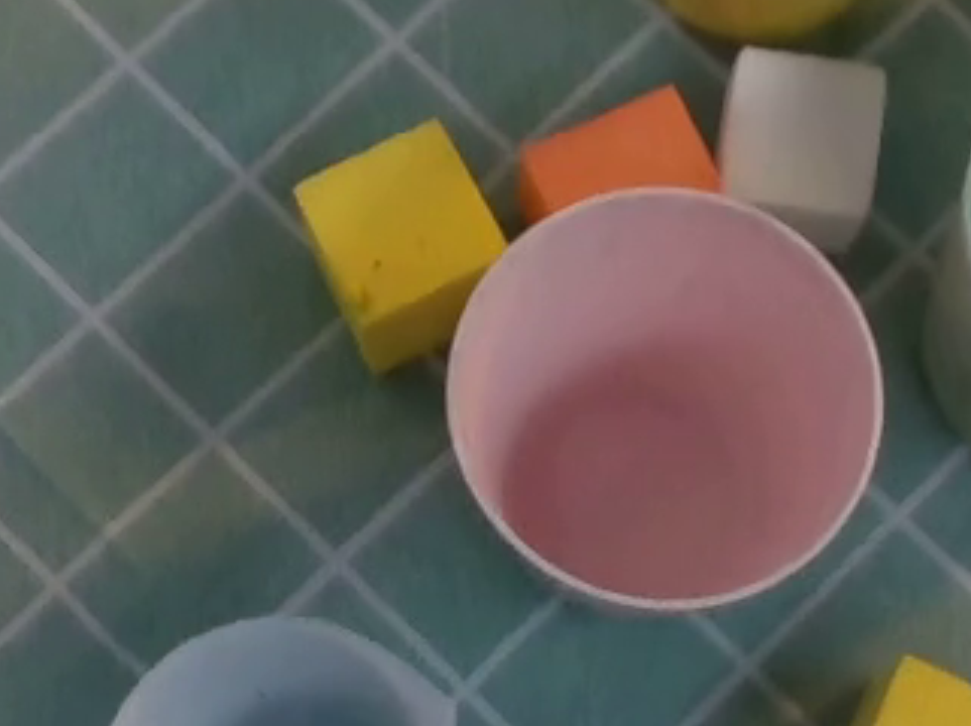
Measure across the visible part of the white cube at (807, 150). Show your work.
True size ~ 3.3 cm
Endpoints: (720, 137), (875, 161)
Size in pixels = sqrt((875 - 720)**2 + (161 - 137)**2) = 157 px
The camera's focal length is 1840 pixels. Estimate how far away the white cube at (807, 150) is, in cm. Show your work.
Depth = focal length * true size / size in pixels = 1840 * 3.3 / 157 = 38.7 cm
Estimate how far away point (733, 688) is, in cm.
39.9
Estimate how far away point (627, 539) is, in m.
0.400
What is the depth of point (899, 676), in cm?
36.4
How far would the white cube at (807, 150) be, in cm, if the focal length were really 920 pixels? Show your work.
Depth = focal length * true size / size in pixels = 920 * 3.3 / 157 = 19.3 cm
